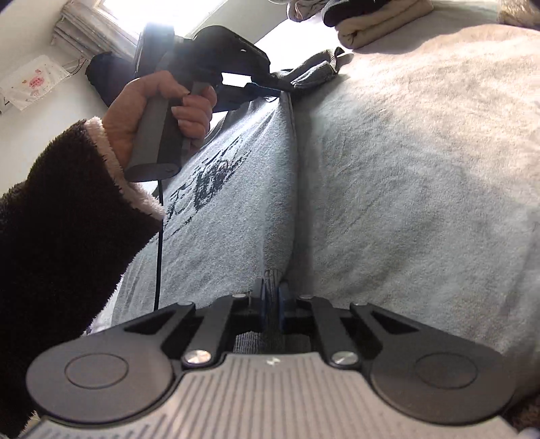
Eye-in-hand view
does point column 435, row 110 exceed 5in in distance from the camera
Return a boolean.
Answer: True
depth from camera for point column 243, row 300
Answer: 0.10m.
